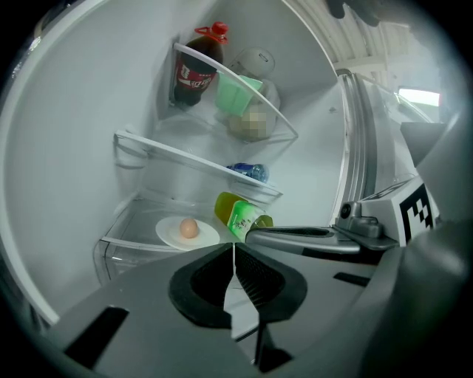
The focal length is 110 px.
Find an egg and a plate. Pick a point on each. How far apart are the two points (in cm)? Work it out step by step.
Egg: pixel (189, 230), depth ≈ 22.8 cm
Plate: pixel (168, 231), depth ≈ 21.7 cm
Offset in the image plane ≈ 4.8 cm
Depth offset = 22.8 - 21.7 = 1.1 cm
Total distance = sqrt(offset in the image plane^2 + depth offset^2) = sqrt(4.8^2 + 1.1^2) = 4.9 cm
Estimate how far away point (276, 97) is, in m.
0.336
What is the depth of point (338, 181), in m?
0.211
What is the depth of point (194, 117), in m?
0.394
